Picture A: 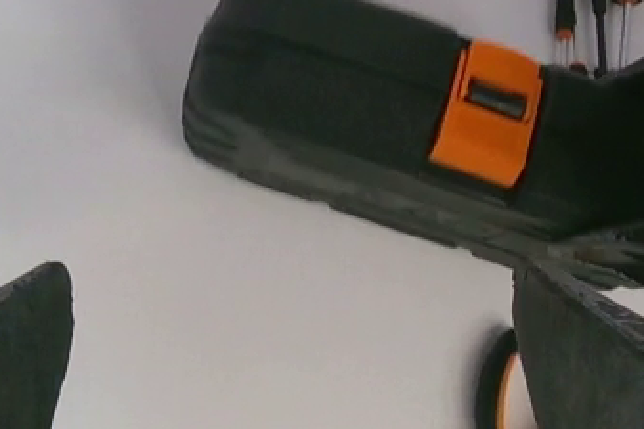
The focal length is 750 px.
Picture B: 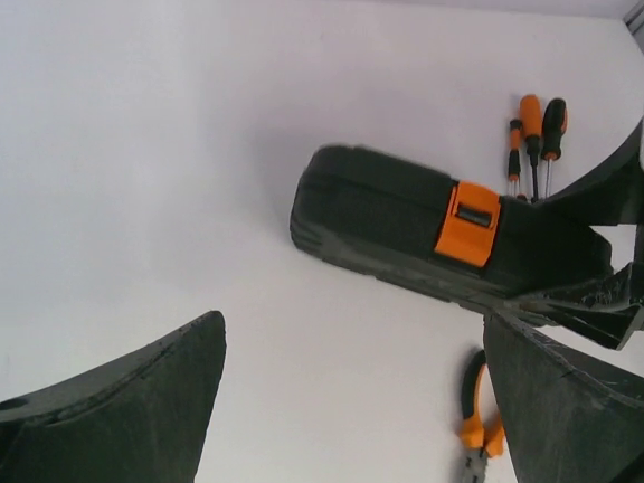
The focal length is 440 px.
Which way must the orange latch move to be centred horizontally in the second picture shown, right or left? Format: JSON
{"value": "left"}
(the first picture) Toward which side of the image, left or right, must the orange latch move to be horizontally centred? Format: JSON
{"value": "left"}
